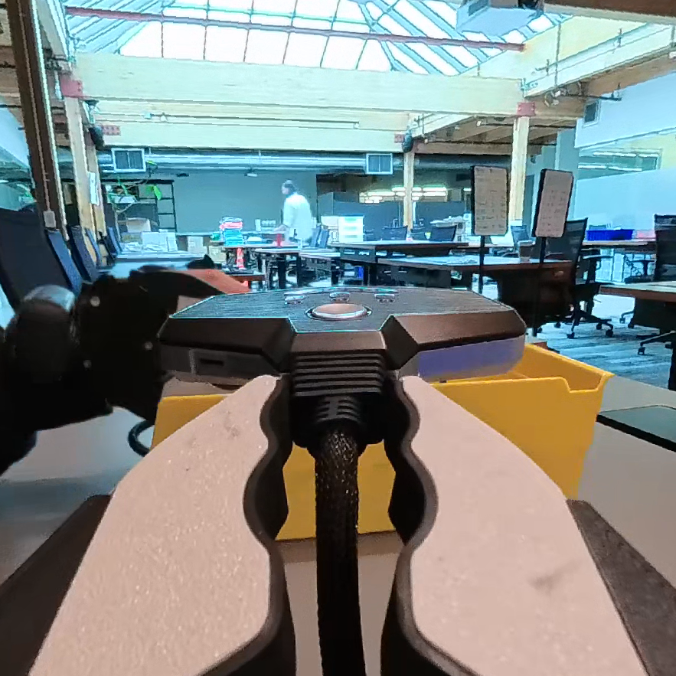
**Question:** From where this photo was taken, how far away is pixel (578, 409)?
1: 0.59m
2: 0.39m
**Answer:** 2

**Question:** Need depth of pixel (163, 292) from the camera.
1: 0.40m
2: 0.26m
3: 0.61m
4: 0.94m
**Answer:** 1

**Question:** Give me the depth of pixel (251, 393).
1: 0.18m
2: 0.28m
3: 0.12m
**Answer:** 3

